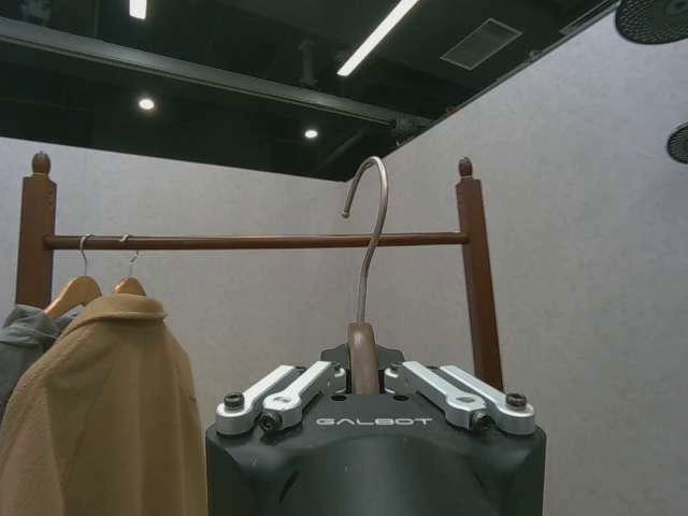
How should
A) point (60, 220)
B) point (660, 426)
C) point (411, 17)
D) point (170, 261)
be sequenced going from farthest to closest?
point (411, 17) → point (170, 261) → point (60, 220) → point (660, 426)

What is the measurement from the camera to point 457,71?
164.81 inches

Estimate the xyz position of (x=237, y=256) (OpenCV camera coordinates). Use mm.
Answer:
(-586, -23, 2409)

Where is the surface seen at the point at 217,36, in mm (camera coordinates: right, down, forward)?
(-1232, -2273, 4225)

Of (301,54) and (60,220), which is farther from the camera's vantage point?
(301,54)

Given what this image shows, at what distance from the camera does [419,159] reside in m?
2.175

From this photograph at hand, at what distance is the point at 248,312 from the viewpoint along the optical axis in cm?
239.9

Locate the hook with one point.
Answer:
[384,198]

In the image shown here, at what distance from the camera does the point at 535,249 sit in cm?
155.4

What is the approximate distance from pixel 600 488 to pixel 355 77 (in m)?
4.342

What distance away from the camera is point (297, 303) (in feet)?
8.321

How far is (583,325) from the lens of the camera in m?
1.382

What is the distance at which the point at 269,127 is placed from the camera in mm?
5959

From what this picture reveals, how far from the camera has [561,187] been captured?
4.820 feet

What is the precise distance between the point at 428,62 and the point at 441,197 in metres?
2.603

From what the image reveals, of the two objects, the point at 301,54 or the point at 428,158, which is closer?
the point at 428,158

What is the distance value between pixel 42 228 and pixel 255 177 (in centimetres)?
187.3

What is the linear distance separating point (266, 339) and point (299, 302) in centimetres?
29.6
